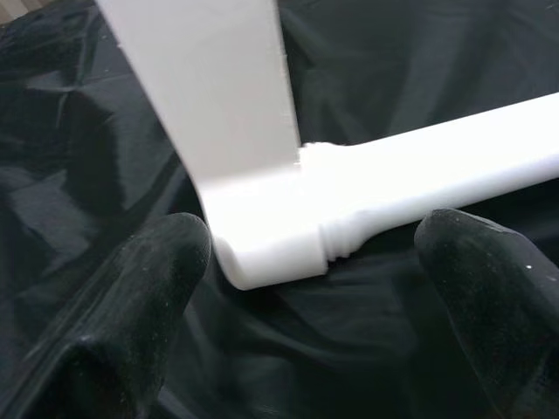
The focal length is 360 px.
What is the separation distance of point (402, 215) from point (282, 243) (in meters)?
0.048

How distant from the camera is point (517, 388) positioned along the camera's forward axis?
0.063 meters

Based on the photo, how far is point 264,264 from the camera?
0.416ft

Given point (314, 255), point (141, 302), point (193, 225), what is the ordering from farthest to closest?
point (314, 255), point (193, 225), point (141, 302)

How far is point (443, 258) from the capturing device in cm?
8.8

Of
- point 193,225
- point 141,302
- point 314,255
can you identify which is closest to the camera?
point 141,302

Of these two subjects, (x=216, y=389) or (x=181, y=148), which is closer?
(x=181, y=148)

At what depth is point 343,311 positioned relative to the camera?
0.149 metres

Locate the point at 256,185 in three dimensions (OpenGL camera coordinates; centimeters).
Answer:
(-0.9, 0.8, -11.6)

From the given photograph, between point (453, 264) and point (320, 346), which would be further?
point (320, 346)

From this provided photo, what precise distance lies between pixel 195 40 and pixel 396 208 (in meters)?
0.089

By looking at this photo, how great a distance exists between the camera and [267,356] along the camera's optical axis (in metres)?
0.144

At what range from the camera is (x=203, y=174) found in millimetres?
107

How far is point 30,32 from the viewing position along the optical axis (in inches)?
19.34

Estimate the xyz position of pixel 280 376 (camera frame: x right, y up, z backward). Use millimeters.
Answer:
(-1, -66, -140)

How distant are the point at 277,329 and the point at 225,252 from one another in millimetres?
48

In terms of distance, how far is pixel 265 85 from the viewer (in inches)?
3.72

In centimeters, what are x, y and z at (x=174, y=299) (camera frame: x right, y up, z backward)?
(-2.4, -1.9, -7.6)

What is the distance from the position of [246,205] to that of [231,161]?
0.017 meters

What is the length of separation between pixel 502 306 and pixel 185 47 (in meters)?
0.087

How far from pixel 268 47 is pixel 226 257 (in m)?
0.070

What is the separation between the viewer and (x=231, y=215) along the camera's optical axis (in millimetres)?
117
